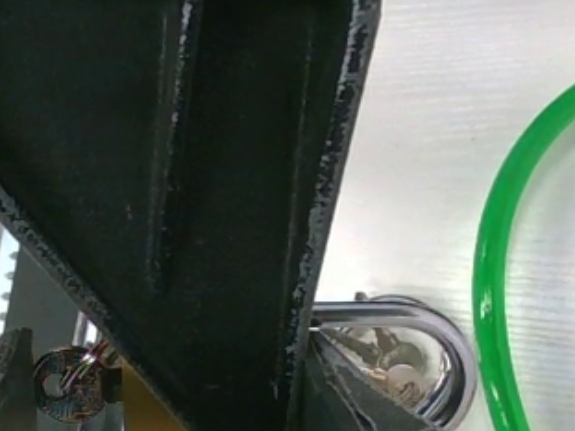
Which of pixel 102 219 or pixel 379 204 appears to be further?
pixel 379 204

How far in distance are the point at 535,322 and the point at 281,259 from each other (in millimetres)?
250

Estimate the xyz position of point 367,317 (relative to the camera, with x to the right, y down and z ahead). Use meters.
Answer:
(0.033, 0.044, 0.351)

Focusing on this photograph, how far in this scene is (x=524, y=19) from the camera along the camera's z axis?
1.298 ft

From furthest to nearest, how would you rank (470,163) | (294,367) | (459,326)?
(470,163)
(459,326)
(294,367)

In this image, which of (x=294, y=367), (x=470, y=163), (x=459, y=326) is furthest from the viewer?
(x=470, y=163)

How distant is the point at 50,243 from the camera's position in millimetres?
112

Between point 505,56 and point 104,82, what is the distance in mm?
313

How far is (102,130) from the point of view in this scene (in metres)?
0.110

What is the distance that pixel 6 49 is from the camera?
4.09 inches

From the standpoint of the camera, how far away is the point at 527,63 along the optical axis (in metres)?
0.387

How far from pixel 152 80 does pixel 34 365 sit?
5.1 cm

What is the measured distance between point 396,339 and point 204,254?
242 mm

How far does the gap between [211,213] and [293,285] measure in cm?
1.7

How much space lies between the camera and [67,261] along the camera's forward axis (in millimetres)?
113

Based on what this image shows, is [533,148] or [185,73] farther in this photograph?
[533,148]

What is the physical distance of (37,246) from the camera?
11.1 centimetres

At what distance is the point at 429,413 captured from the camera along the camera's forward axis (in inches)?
13.24

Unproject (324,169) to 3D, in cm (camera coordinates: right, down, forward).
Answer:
(0.5, -0.7, 11.7)

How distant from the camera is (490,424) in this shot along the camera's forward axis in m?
0.332

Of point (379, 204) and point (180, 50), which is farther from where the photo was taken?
point (379, 204)

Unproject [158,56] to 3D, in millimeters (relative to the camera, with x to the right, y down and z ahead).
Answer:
(-18, -22, 109)
